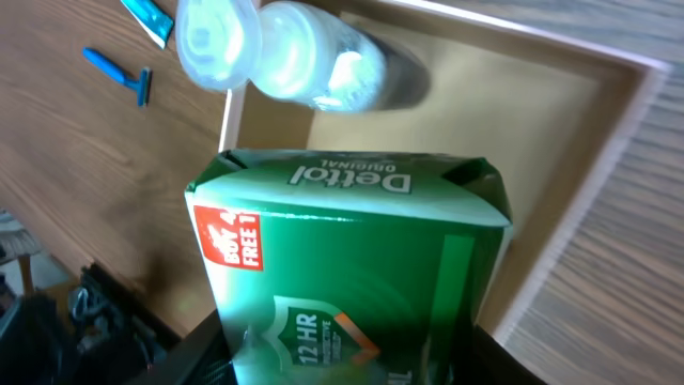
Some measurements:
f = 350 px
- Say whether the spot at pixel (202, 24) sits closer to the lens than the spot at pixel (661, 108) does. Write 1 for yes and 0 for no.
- 1
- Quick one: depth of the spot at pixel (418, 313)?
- I'd say 6.2cm.
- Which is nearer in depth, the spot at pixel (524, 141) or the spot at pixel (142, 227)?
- The closer one is the spot at pixel (524, 141).
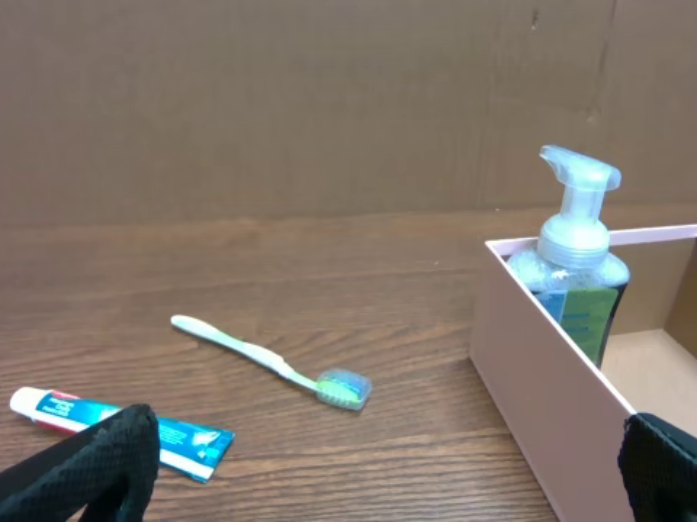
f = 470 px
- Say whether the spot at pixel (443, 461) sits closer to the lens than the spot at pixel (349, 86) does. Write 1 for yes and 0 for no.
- 1
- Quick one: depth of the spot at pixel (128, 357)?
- I'd say 38.6cm.
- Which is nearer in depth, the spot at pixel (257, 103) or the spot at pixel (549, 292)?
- The closer one is the spot at pixel (549, 292).
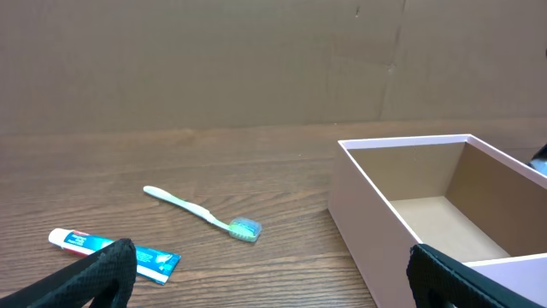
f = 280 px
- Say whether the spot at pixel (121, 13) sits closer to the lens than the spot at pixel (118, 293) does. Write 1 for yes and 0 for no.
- 0
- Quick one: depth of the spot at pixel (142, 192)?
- I'd say 40.2cm.
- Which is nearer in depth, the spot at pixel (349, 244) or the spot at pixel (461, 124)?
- The closer one is the spot at pixel (349, 244).
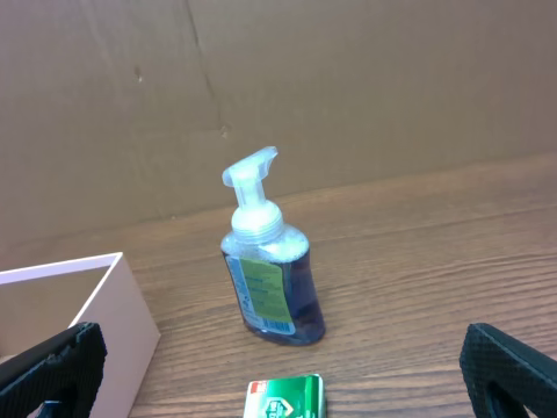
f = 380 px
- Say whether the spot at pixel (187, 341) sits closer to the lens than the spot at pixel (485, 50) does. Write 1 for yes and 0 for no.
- 1
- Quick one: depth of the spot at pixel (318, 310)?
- I'd say 33.3cm.
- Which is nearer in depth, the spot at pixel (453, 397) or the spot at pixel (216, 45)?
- The closer one is the spot at pixel (453, 397).
